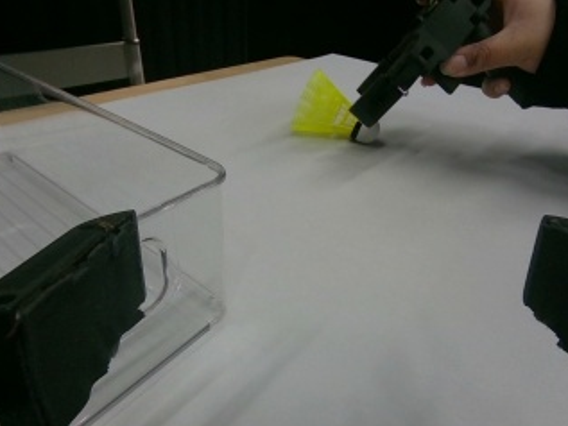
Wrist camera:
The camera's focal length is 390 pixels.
The distance between the lens and pixel (563, 167) is 0.366 m.
In this image, the depth of pixel (83, 161) is roughly 0.239 m.
Of pixel (156, 374) and pixel (430, 255), the one farther from the camera is pixel (430, 255).
The photo places pixel (273, 357) at a depth of 0.175 m.
